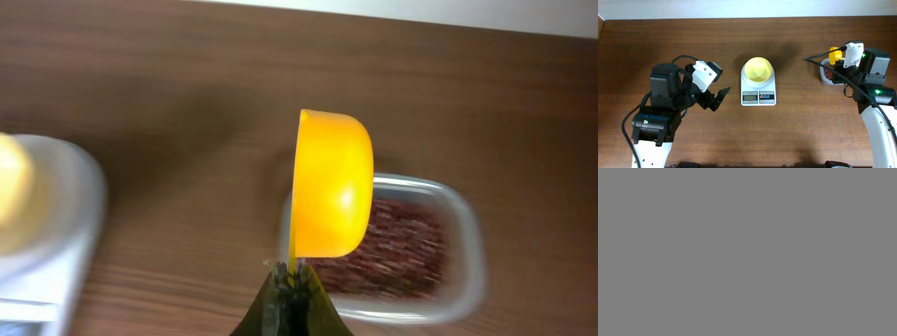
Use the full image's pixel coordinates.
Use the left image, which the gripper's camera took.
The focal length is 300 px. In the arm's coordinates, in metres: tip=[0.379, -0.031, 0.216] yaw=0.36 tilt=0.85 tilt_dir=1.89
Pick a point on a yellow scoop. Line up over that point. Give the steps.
Yellow scoop: pixel (329, 183)
Spot straight below the gripper: (285, 296)
Offset right in the image ~ 0.012 m
Offset up in the image ~ 0.031 m
Image right, in the arm's axes = (cos(yaw), sin(yaw)) = (cos(0.36), sin(0.36)) = (0.936, 0.352)
Image up, in the arm's axes = (-sin(yaw), cos(yaw)) = (-0.352, 0.936)
Move = offset right * image right + offset up * image up = 0.012 * (0.936, 0.352) + 0.031 * (-0.352, 0.936) = (0.000, 0.033) m
Goal = tip + move = (0.379, -0.031) + (0.000, 0.033) = (0.379, 0.002) m
Length of the move = sqrt(0.000**2 + 0.033**2) = 0.033 m
Lined up before the move (within 0.02 m)? 0.033 >= 0.02, so no
